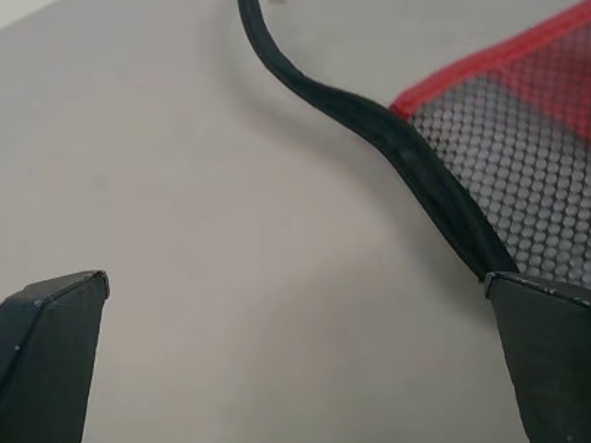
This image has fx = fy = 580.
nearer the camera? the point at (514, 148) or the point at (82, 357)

The point at (82, 357) is nearer the lens.

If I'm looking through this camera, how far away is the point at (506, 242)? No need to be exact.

6 inches or so.

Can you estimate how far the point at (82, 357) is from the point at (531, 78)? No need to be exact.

About 6 inches apart.

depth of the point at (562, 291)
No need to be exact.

3 inches or so.

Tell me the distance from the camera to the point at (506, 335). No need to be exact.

4 inches.

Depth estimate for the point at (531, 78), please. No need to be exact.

Depth: 7 inches.

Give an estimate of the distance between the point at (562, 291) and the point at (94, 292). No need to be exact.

roughly 3 inches

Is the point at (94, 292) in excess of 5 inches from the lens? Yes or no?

No.

